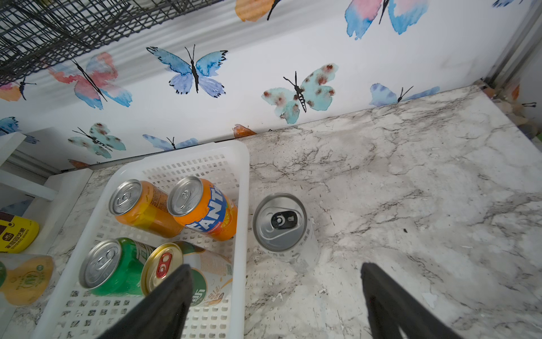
### Check whether the slim silver can @ 280,223 sits less than 10 centimeters away from the jaw tips. Yes or no?
Yes.

